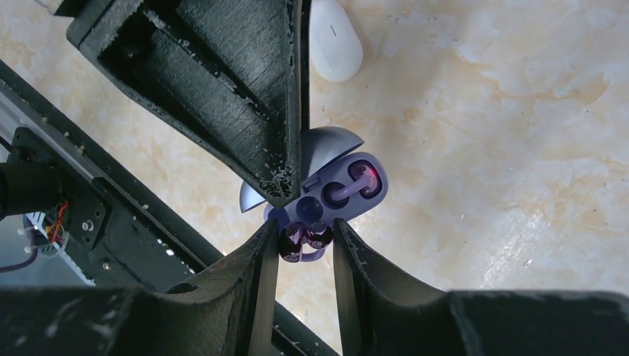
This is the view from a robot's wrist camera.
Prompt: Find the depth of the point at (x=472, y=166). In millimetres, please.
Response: approx. 235 millimetres

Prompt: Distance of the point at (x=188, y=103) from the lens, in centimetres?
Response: approx. 11.2 centimetres

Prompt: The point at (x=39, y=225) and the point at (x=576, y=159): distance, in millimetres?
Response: approx. 601 millimetres

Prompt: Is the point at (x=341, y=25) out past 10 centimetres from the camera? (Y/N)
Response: Y

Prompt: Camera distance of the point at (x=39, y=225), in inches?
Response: approx. 17.1 inches

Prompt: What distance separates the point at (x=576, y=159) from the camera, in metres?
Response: approx. 0.211 metres

